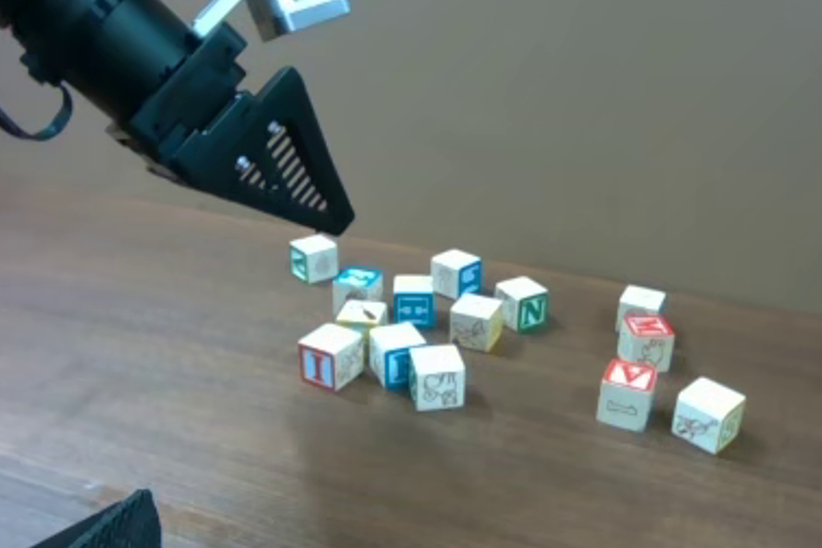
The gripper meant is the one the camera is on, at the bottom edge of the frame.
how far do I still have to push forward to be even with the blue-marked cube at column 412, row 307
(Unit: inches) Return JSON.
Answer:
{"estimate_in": 15.9}
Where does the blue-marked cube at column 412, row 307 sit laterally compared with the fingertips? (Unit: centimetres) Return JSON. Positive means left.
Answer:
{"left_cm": 6.9}
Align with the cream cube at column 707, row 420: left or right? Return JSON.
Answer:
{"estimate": "right"}
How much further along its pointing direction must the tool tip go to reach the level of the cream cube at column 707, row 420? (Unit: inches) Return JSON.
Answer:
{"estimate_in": 10.7}
